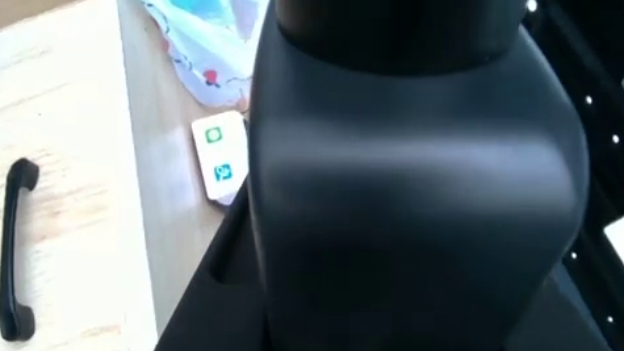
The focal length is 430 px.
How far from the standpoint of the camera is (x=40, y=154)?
1.024 ft

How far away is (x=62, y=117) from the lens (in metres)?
0.320

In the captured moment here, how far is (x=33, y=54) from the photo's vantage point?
1.164ft

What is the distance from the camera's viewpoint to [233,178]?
436 mm

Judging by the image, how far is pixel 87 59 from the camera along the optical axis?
1.126 feet

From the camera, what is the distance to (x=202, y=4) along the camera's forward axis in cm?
53.3

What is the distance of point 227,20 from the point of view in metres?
0.612

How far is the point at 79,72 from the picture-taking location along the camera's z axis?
1.104ft

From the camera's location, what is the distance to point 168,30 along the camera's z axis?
0.457 m

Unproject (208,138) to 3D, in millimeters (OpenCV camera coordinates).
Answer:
(-106, -38, 449)

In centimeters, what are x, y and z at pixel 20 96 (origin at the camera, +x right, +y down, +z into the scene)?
(-22.3, -6.1, 33.7)
